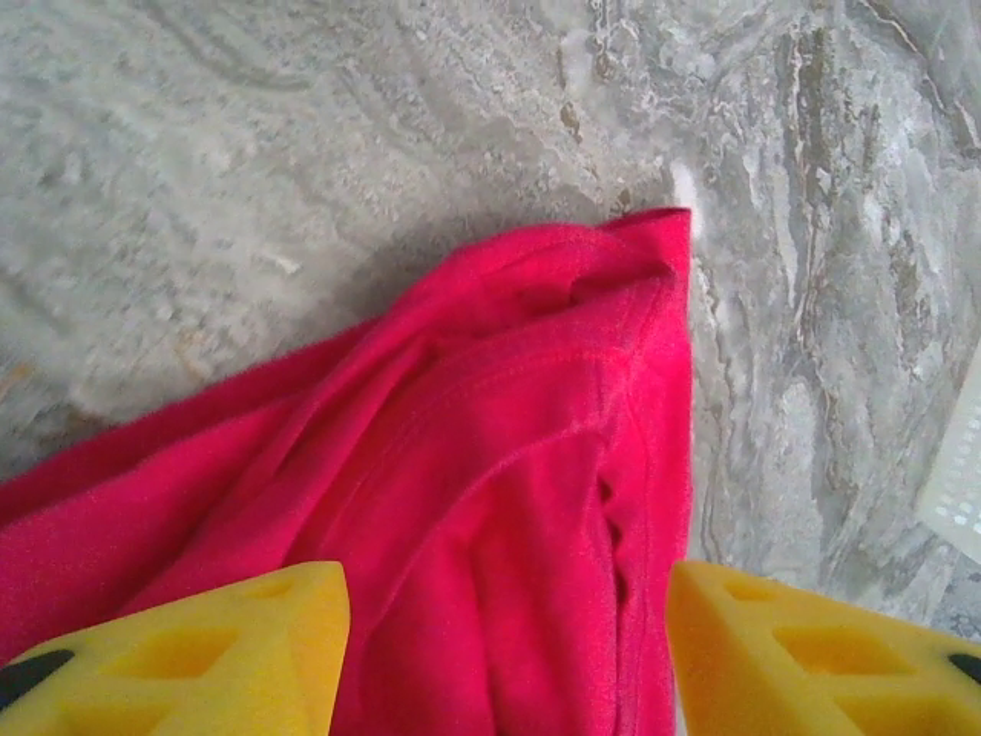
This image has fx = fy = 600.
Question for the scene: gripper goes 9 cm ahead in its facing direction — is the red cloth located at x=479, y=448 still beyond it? No.
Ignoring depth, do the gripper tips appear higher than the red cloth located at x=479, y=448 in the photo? No.
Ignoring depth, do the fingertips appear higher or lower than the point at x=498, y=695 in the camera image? Higher.
